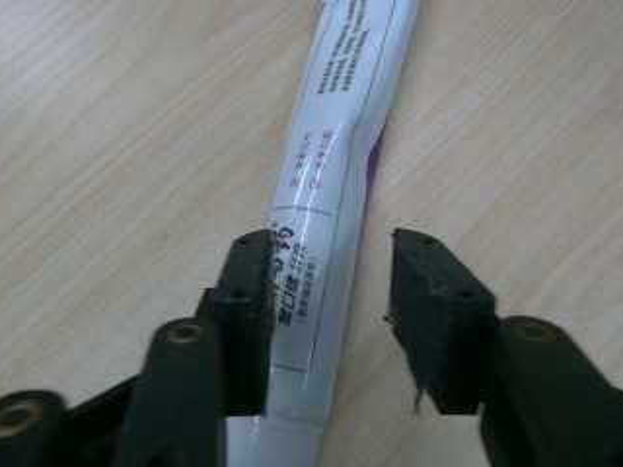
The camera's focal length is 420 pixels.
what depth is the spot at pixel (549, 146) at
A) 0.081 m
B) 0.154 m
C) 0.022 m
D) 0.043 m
B
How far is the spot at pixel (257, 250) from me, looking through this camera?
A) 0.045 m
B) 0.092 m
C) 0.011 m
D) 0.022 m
B
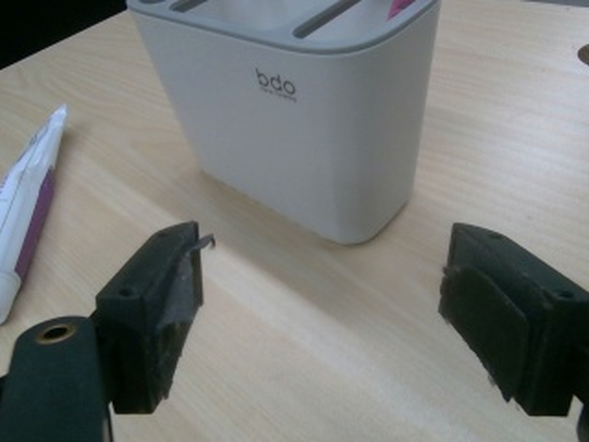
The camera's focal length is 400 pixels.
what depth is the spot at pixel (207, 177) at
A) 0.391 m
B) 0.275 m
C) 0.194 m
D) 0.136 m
B
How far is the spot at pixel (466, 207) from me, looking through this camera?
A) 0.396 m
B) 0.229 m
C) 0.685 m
B
